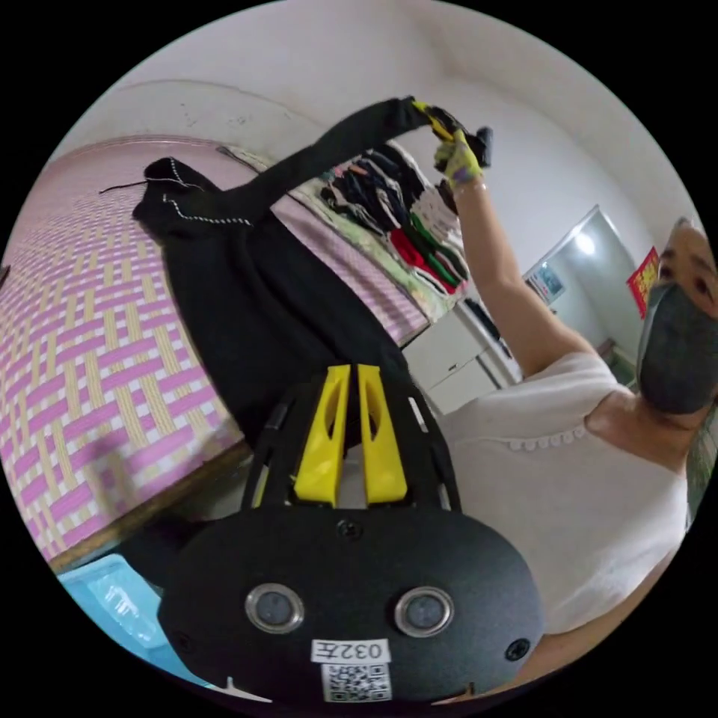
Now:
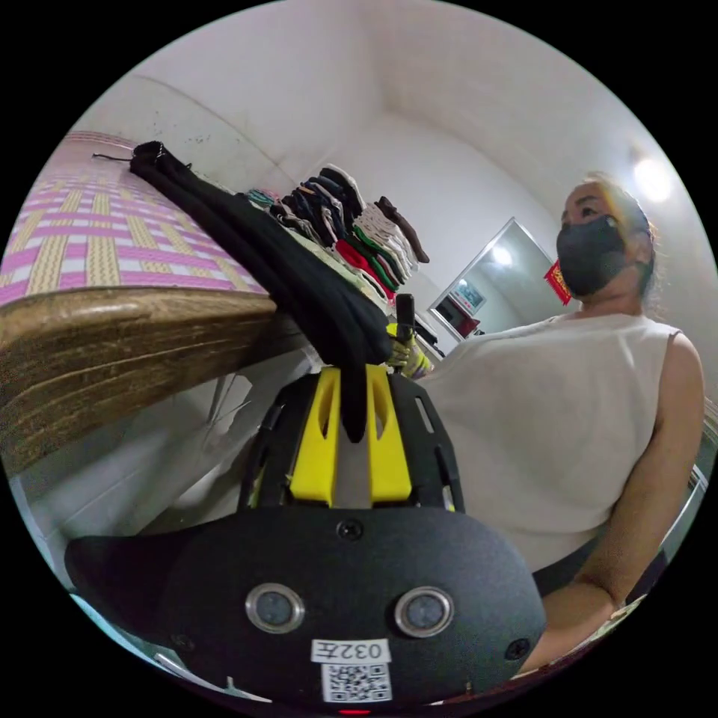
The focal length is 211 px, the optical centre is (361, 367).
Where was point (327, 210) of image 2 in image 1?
[382, 192]
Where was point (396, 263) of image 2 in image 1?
[457, 259]
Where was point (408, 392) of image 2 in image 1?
on the gripper
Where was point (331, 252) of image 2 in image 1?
[385, 243]
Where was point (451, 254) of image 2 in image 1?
[528, 237]
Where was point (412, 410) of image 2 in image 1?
on the gripper
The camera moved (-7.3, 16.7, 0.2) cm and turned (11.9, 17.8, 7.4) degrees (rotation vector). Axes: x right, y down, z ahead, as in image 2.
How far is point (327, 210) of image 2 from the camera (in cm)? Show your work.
Same point in image 1: (382, 192)
Lens distortion: too large to triangulate
Depth ≈ 80.5 cm
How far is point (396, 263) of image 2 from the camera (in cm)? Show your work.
Same point in image 1: (457, 259)
Lens distortion: too large to triangulate
Depth ≈ 82.7 cm
